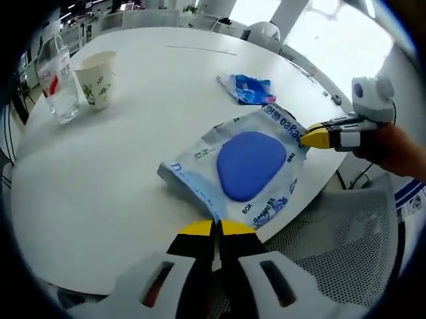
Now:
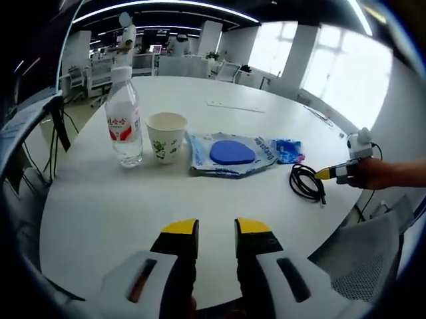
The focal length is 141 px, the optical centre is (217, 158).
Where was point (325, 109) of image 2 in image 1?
[309, 67]
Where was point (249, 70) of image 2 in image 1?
[230, 23]
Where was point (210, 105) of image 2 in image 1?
[169, 46]
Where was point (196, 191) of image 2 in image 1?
[123, 135]
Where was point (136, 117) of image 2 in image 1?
[63, 65]
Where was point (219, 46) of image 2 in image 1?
[199, 1]
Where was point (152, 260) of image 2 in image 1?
on the gripper
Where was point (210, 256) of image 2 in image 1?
[132, 223]
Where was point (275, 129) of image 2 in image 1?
[246, 69]
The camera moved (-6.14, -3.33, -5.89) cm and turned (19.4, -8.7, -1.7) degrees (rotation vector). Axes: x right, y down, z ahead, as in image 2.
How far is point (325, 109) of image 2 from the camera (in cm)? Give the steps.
Same point in image 1: (309, 67)
Lens distortion: too large to triangulate
Depth by eye ≈ 203.2 cm
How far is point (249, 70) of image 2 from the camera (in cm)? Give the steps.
Same point in image 1: (230, 23)
Lens distortion: too large to triangulate
Depth by eye ≈ 329.5 cm
